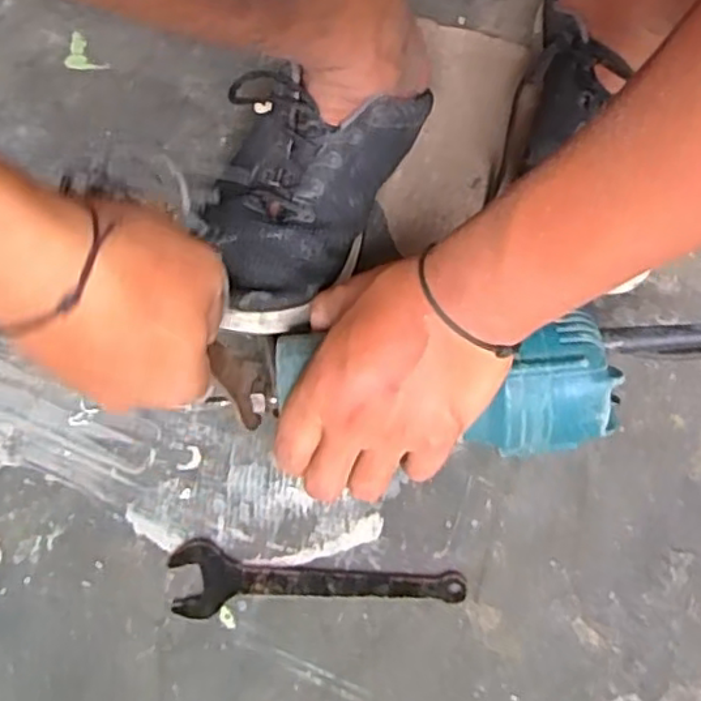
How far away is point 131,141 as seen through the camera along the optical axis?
55.1 cm

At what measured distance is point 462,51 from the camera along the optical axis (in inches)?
24.10

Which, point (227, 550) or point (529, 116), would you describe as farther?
point (529, 116)

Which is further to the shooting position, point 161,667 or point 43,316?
point 161,667

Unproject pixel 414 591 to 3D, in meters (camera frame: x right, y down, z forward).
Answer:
(0.033, 0.123, 0.390)

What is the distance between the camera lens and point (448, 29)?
24.32 inches

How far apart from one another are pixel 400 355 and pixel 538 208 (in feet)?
0.32

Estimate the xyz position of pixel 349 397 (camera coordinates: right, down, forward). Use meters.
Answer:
(-0.001, 0.022, 0.354)

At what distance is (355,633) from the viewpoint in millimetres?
382

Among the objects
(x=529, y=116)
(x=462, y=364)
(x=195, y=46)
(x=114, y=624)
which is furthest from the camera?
(x=195, y=46)

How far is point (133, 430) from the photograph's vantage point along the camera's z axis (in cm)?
43.9

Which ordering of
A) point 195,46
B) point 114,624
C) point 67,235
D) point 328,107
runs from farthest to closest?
point 195,46
point 328,107
point 114,624
point 67,235

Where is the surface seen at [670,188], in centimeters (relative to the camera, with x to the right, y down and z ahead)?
(10.1, -5.1, 24.0)

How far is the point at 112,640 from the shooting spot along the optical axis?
0.38m

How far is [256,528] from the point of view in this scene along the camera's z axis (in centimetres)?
41.0

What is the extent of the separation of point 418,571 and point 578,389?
12.5 centimetres

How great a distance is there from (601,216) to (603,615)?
0.734ft

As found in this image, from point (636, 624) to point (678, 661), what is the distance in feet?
0.08

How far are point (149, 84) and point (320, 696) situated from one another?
44.9 centimetres

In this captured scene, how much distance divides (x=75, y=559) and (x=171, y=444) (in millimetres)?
77

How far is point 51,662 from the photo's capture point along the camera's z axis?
378 mm

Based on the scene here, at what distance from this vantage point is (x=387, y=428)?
0.36 meters

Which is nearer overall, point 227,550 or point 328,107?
point 227,550
